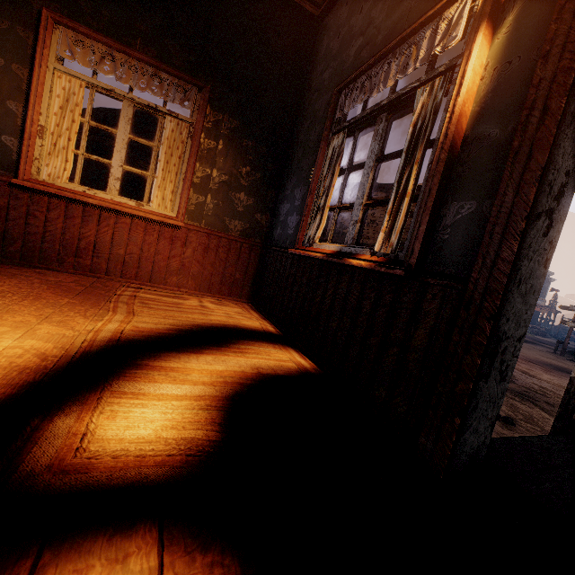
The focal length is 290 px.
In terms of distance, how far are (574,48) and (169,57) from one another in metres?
3.59

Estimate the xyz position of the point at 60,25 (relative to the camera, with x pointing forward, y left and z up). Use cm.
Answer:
(276, 218, 252)

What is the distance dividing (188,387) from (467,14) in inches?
99.3

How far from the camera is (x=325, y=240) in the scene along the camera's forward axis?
1920 centimetres

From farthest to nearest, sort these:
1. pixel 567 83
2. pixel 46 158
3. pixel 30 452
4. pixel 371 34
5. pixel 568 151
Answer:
pixel 46 158
pixel 371 34
pixel 568 151
pixel 567 83
pixel 30 452

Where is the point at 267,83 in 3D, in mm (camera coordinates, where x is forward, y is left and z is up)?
(3613, 254, 2569)

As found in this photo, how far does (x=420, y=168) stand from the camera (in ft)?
5.41

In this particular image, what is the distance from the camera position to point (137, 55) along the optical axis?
9.84 feet

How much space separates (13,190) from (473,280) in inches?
158

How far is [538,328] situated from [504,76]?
4597 cm

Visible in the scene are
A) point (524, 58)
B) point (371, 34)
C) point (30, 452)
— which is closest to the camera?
point (30, 452)

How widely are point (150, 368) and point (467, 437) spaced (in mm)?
1514

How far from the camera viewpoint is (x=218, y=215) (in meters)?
3.69

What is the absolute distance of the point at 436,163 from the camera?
1.51m

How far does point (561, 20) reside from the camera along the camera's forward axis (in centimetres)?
110

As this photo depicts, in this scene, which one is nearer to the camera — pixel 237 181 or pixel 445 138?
pixel 445 138

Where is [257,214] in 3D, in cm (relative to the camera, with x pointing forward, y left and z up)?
(388, 41, 99)

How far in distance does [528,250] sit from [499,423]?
483cm

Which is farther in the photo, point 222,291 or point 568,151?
point 222,291

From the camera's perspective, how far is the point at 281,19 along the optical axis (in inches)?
139

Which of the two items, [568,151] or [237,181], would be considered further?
[237,181]

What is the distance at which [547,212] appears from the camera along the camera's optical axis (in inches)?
45.9

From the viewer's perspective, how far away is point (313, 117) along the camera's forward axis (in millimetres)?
3365
